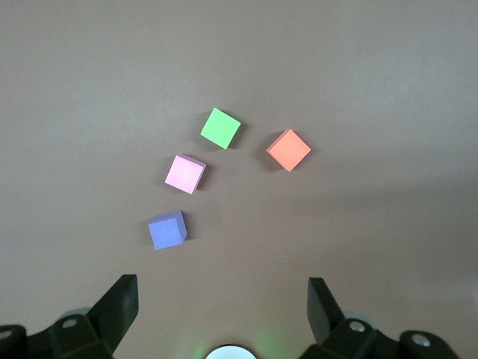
Prompt: Quick one: depth of the light blue cube? In millimeters, please. Format: JSON
Response: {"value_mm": 617}

Prompt: Check whether the width of the green block at (219, 130) is under 42 millimeters. Format: JSON
Response: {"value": false}

Prompt: In the real world, how wide is the light blue cube? In millimeters, please. Format: JSON
Response: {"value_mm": 73}

Prompt: How wide is the orange block at (289, 149), so I know how far to open the claw? In millimeters, please. Format: JSON
Response: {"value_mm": 64}

Prompt: Please work out how wide the pink block at (187, 170) is. In millimeters, please. Format: JSON
Response: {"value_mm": 62}

